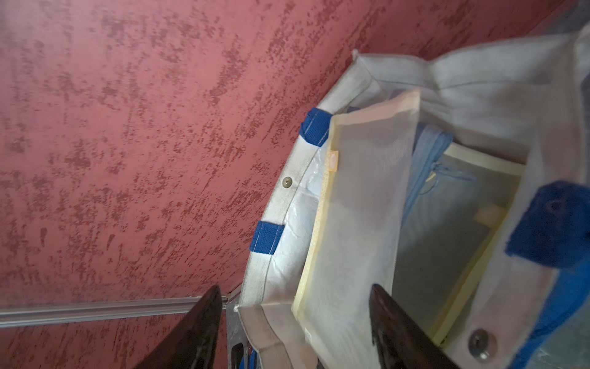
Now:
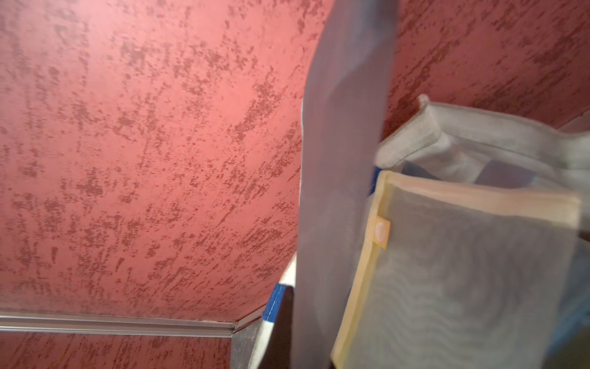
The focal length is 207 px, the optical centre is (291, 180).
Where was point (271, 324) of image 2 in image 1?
[257, 253]
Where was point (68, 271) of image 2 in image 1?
[58, 254]
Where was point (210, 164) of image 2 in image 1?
[190, 129]
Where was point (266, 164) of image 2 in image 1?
[241, 126]
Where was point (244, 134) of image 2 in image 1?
[219, 98]
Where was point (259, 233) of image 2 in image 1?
[241, 196]
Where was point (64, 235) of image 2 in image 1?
[52, 213]
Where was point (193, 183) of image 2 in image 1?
[176, 149]
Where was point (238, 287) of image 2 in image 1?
[227, 256]
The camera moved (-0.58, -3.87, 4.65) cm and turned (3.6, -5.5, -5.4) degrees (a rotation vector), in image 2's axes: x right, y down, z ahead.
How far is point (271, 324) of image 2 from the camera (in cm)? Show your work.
Match in image 1: (257, 253)
Lens distortion: small, but non-square pixels can throw off triangulation
Estimated depth ~ 21.1 cm
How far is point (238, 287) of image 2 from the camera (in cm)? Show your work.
Match in image 1: (227, 256)
Lens distortion: small, but non-square pixels can throw off triangulation
Estimated depth ~ 52.5 cm
